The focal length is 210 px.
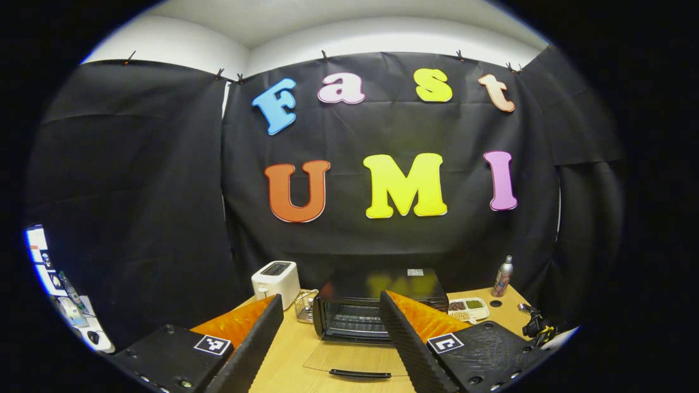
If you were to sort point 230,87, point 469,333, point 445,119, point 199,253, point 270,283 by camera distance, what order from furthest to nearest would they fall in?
point 230,87, point 445,119, point 199,253, point 270,283, point 469,333

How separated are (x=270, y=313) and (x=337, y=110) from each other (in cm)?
91.8

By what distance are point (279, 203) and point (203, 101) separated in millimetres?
756

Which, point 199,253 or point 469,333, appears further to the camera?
point 199,253

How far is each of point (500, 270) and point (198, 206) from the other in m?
1.25

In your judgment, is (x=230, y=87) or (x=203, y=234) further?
(x=230, y=87)

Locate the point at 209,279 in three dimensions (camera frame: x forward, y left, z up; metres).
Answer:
(0.676, 0.626, -0.419)

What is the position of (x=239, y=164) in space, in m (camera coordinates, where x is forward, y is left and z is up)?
(0.852, 0.520, 0.182)

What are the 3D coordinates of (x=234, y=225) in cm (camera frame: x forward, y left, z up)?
(85.3, 55.4, -15.5)

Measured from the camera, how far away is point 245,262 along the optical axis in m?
0.85

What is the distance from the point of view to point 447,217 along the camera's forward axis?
0.75 metres

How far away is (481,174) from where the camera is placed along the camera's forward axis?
0.73 metres

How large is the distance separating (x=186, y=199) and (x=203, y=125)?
0.43 metres

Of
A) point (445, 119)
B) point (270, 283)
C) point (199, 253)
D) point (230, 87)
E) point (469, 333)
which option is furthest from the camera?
point (230, 87)

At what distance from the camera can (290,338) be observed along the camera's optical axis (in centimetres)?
42.7

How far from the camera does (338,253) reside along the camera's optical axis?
0.80 meters

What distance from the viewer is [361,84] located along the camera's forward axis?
84.6cm

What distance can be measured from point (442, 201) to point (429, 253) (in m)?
0.24

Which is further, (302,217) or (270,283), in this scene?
(302,217)

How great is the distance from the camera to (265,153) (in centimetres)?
88.3

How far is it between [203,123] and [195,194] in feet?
1.35

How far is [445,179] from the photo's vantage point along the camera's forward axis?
2.536ft

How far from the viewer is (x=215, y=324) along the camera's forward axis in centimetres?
7.3
